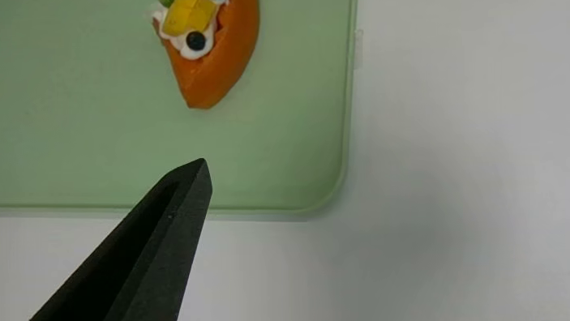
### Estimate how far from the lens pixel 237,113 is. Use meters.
About 0.409 meters.

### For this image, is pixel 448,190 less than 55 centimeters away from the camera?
Yes

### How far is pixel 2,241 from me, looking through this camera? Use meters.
Close to 0.464 meters.

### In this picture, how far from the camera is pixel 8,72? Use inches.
I'd estimate 20.1 inches.

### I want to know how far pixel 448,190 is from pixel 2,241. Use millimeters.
I get 363 millimeters.

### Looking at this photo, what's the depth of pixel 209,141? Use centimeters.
Close to 41.2 centimeters.

